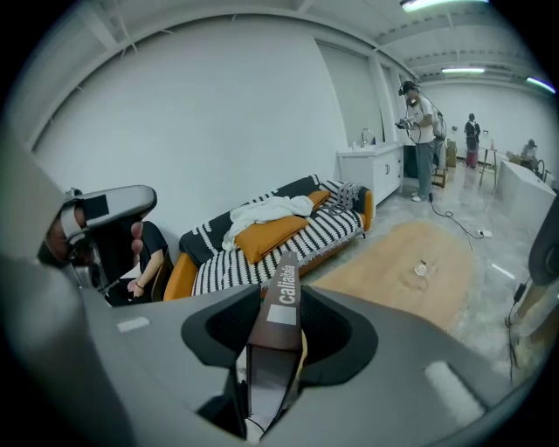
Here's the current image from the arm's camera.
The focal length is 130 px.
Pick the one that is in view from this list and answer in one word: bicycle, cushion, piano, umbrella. Cushion
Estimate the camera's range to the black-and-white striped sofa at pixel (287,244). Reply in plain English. Measured from the camera, the black-and-white striped sofa at pixel (287,244) is 89.5 cm away.
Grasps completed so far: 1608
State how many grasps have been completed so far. 1608 grasps have been completed so far.
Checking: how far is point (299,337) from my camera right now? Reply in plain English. Point (299,337) is at a depth of 7.1 cm.
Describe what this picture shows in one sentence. A gripper holds a narrow dark box in a bright white room with a sofa, a wooden table and several people in the background.
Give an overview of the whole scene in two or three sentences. A wide-angle view looks past a gripper into a large white room with strip lights on the ceiling. A sofa with a striped cover and orange cushions stands along the wall near a light wooden table. People are standing further back, near a white cabinet and other furniture.
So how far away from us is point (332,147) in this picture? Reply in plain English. Point (332,147) appears at a camera distance of 133.5 cm.
